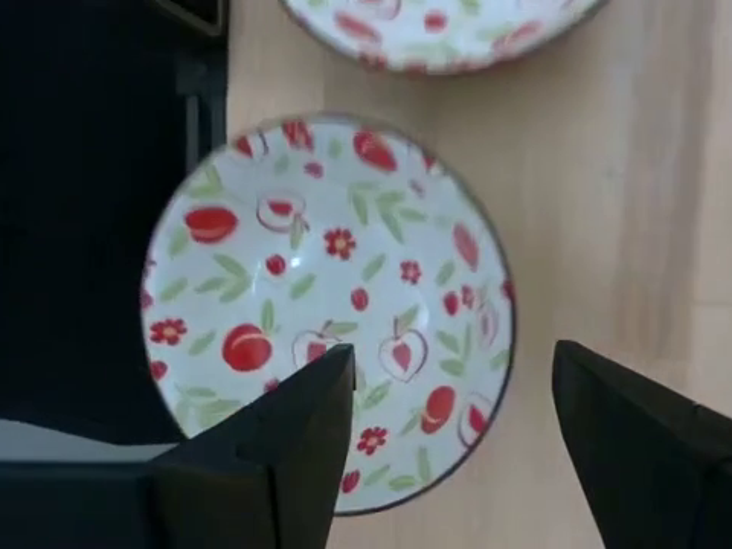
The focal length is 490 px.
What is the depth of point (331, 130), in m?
0.141
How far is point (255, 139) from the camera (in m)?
0.147
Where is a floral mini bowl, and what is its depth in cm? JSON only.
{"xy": [324, 246], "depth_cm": 17.8}
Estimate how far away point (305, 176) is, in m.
0.157
